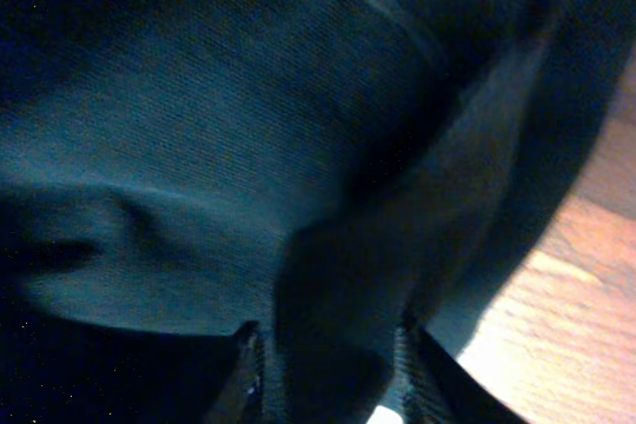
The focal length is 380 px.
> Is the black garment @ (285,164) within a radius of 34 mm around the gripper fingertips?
No
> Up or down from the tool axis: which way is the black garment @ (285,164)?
Up
